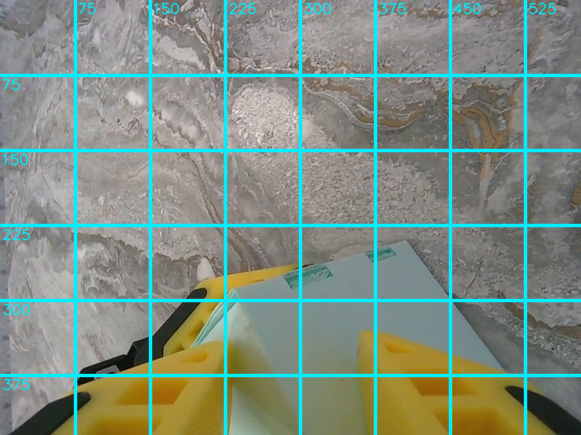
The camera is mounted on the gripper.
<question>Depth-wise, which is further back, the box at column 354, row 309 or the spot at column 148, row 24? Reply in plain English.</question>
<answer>Of the box at column 354, row 309 and the spot at column 148, row 24, the camera is farther from the spot at column 148, row 24.</answer>
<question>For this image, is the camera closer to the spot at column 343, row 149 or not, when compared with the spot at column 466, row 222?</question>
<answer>no</answer>
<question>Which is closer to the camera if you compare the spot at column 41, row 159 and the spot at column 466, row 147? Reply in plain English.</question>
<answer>In the depth comparison of the spot at column 41, row 159 and the spot at column 466, row 147, the closer one is the spot at column 466, row 147.</answer>
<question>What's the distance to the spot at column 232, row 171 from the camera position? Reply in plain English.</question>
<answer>The camera sees the spot at column 232, row 171 at a depth of 24.1 centimeters.</answer>
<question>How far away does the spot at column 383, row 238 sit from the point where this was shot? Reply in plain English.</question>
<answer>The spot at column 383, row 238 lies at roughly 17.4 centimeters from the camera.</answer>
